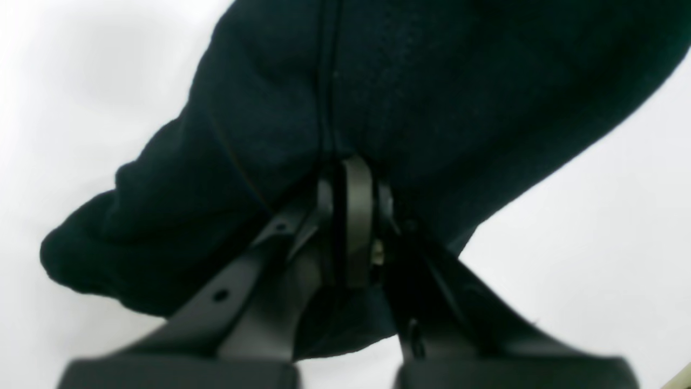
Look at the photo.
Of the spot at pixel (113, 317) and the spot at pixel (21, 33), the shallower in depth is the spot at pixel (21, 33).
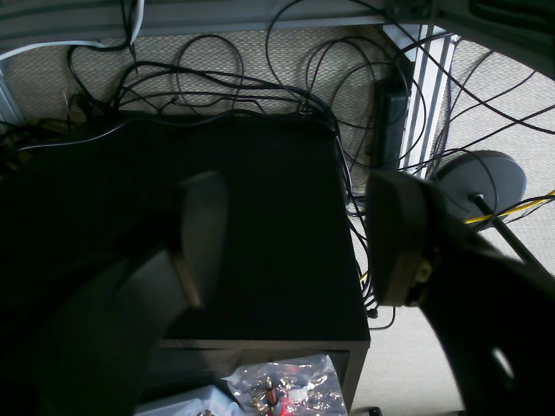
Of the spot at pixel (413, 218) and the spot at pixel (534, 143), the shallower in depth is the spot at pixel (413, 218).
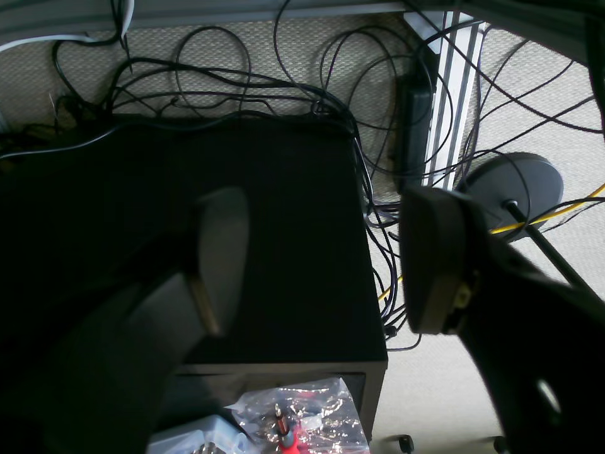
Of the spot at pixel (455, 398) and the spot at pixel (133, 23), the shallower in depth is the spot at pixel (133, 23).
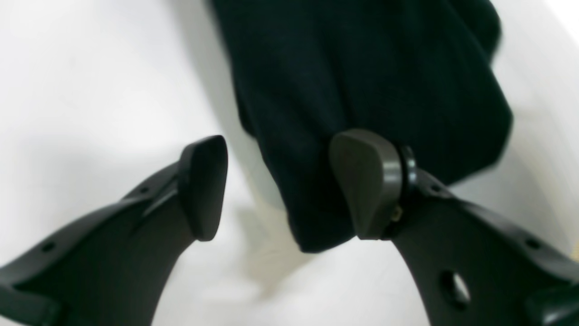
Of the spot at pixel (79, 37) and the spot at pixel (88, 262), the shallower in depth is the spot at pixel (88, 262).
